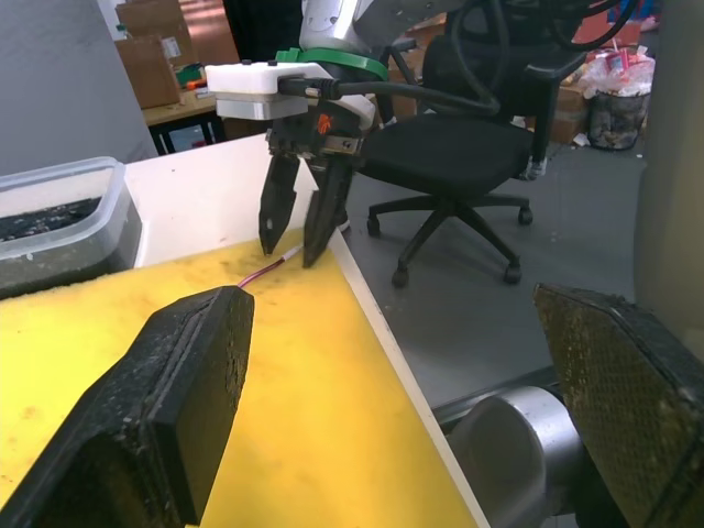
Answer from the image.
Point x=276, y=433 or point x=33, y=311, farther from camera? Reply in plain English.
Answer: Point x=33, y=311, I'd say.
Okay, point x=152, y=264 versus point x=639, y=465: which one's closer to the camera? Reply in plain English.
Answer: Point x=639, y=465 is nearer the lens.
What's the depth to point x=183, y=231? Reply in plain English.
Answer: Point x=183, y=231 sits about 39.4 cm away.
Seen from the camera, which is farther off, point x=48, y=278 or point x=536, y=131? Reply in plain English.
Answer: Point x=536, y=131 is the farther one.
Not the pixel distance, the real one: how far is point x=183, y=231 from point x=152, y=264? Reply in plain English.
Answer: About 7.4 cm.
how far point x=48, y=278 from point x=276, y=433
Reply in plain English.
Answer: Approximately 22.6 cm.
If I drew a straight line from point x=33, y=311 to point x=536, y=131, how long would it be? Reply in plain English.
Answer: roughly 126.1 cm
